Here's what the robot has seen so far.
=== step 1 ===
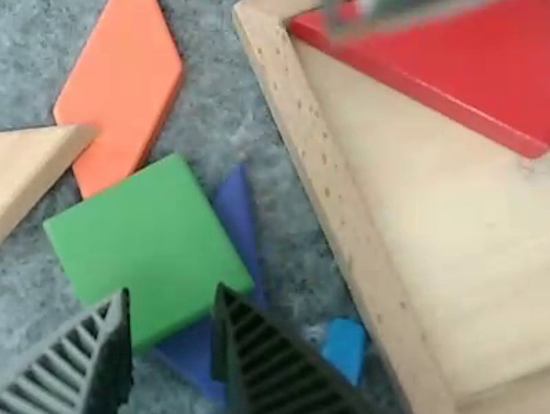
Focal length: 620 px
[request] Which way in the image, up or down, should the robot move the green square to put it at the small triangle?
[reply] Up
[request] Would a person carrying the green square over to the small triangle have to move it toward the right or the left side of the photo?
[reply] Left
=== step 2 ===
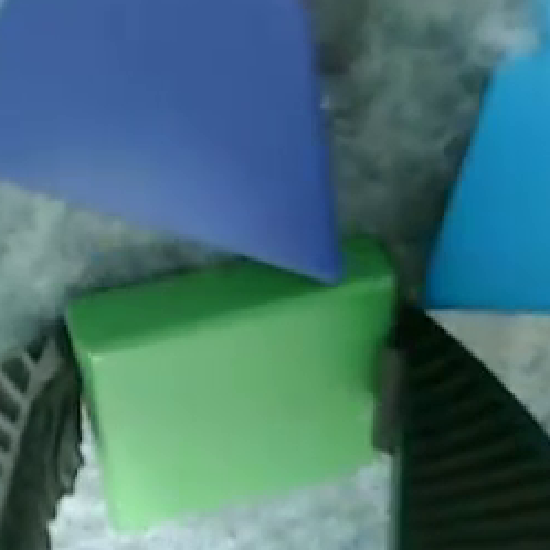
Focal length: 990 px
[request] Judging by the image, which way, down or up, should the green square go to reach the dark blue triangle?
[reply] Up
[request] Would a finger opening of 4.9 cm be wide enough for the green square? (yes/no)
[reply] Yes
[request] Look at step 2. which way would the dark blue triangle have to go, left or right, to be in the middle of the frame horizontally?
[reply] Right
